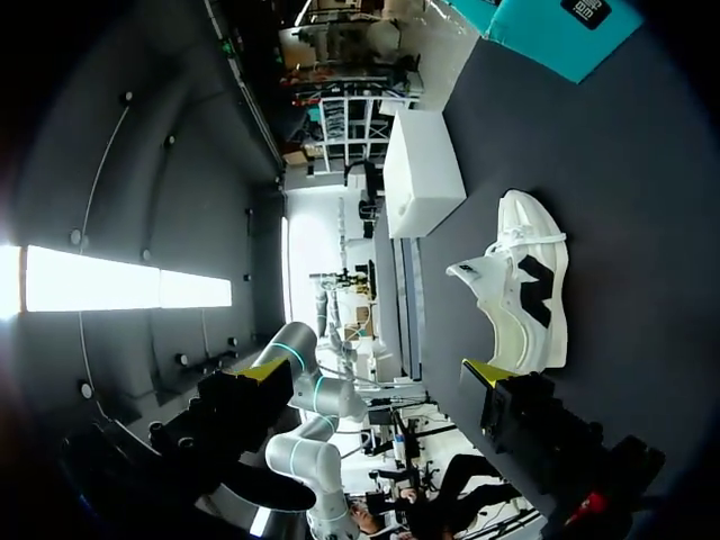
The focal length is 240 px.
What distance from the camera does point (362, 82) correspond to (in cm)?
246.2

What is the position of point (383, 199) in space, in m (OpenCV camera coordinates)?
(0.107, -1.327, 3.919)

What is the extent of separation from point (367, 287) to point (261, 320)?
2430 millimetres

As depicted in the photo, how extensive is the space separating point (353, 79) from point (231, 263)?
12.241 ft

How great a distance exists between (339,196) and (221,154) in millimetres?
2604

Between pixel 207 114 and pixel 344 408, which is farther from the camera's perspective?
pixel 207 114

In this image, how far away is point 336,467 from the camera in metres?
0.439

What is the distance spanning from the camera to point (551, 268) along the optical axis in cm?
25.8

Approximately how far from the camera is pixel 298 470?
0.393 m

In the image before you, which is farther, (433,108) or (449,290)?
(433,108)

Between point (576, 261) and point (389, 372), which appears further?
point (389, 372)

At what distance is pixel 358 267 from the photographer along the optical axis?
4.190 metres

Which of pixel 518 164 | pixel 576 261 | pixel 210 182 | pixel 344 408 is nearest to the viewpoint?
pixel 576 261

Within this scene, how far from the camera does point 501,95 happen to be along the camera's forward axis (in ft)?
1.006

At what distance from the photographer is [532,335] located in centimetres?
25.1

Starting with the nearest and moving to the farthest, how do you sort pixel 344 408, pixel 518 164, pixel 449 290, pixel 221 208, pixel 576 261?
pixel 576 261
pixel 518 164
pixel 344 408
pixel 449 290
pixel 221 208

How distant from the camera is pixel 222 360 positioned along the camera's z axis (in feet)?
9.669

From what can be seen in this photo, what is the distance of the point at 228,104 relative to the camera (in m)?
2.232

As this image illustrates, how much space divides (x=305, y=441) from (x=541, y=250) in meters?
0.631

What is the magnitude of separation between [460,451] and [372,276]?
3.117 metres

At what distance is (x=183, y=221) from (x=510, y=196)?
12.037ft

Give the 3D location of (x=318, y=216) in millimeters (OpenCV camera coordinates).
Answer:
(-1219, -1271, 4771)

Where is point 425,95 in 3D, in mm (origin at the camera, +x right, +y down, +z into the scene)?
(648, -2407, 2403)
